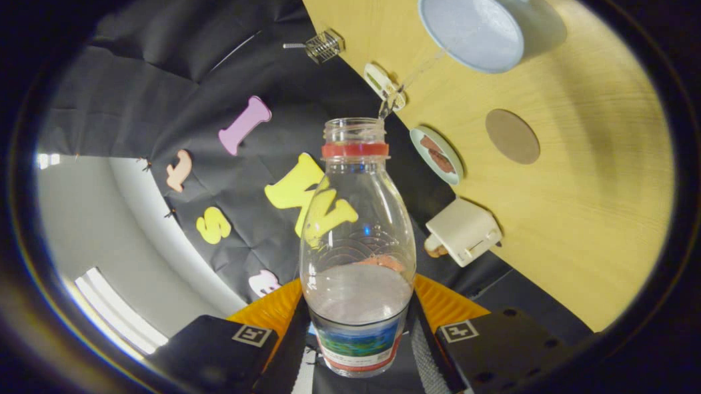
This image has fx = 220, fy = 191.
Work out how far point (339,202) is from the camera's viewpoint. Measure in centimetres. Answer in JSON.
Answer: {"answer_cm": 9.2}
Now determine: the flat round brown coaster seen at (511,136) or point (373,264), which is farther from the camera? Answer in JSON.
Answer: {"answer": "flat round brown coaster seen at (511,136)"}
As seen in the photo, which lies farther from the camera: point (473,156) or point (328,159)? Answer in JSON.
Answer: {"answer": "point (473,156)"}
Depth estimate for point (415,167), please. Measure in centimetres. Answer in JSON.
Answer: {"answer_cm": 74.0}
